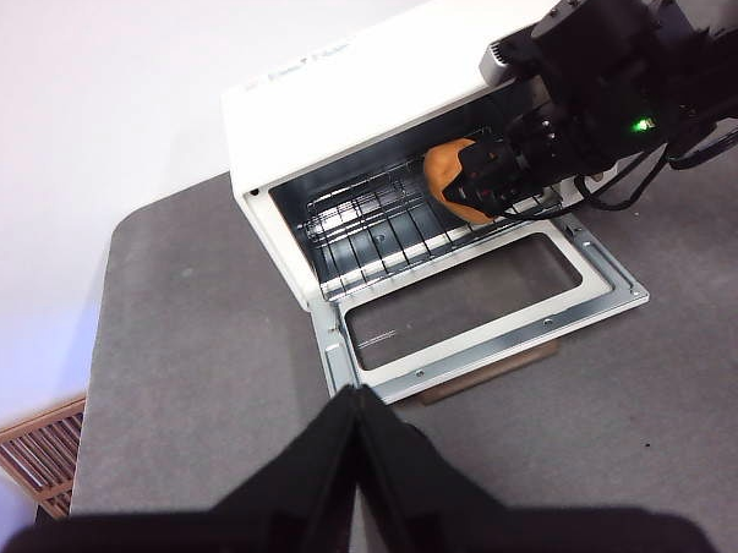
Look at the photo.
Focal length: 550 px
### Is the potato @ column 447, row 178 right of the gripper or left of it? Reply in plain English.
Confirmed: right.

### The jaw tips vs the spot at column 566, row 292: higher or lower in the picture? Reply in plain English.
The jaw tips are lower in the picture.

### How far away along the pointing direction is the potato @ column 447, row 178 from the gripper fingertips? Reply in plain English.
About 426mm.

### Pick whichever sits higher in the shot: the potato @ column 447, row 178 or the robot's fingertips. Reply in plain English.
The potato @ column 447, row 178 is higher in the shot.

